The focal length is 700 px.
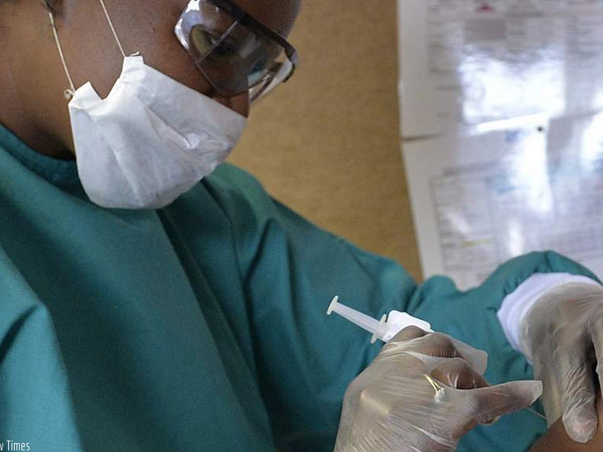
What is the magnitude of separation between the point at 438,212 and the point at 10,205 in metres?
0.84

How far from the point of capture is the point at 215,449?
803 millimetres

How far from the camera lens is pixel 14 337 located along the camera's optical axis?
621 millimetres

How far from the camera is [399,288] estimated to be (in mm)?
1023

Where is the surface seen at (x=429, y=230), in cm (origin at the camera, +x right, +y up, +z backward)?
(25, -1, -136)

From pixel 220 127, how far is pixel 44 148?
0.67ft

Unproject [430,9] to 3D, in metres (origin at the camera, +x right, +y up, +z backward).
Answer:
(0.24, 0.41, -1.30)

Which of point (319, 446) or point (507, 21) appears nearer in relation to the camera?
point (319, 446)

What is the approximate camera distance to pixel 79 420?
2.17 feet

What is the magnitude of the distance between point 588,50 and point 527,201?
300mm

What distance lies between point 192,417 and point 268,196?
0.39 meters

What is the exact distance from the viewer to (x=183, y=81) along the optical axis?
29.7 inches

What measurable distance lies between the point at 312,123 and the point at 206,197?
410 millimetres

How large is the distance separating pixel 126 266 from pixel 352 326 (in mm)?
327

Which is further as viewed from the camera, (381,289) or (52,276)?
(381,289)

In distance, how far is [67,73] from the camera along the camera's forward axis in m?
0.73

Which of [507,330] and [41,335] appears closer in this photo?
[41,335]

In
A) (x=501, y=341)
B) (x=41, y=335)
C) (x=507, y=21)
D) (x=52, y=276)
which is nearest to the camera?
(x=41, y=335)

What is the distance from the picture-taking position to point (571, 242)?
1.32 metres

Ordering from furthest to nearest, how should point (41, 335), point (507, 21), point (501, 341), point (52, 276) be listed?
point (507, 21) → point (501, 341) → point (52, 276) → point (41, 335)

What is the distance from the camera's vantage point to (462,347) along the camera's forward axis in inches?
26.9

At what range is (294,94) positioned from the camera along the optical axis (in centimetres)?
134

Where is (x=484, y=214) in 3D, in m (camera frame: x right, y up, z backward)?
(0.35, 0.02, -1.34)
